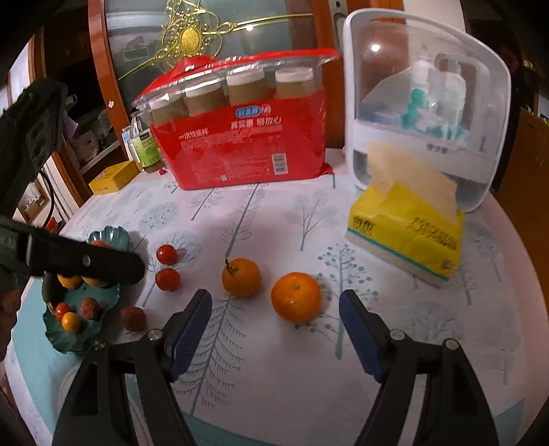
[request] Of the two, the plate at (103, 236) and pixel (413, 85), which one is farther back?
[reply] the plate at (103, 236)
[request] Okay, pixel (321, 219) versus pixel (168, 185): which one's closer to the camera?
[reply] pixel (321, 219)
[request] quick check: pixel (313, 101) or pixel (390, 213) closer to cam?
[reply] pixel (390, 213)
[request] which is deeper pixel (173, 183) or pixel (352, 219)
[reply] pixel (173, 183)
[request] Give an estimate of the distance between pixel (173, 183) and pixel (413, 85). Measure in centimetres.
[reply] 50.6 centimetres
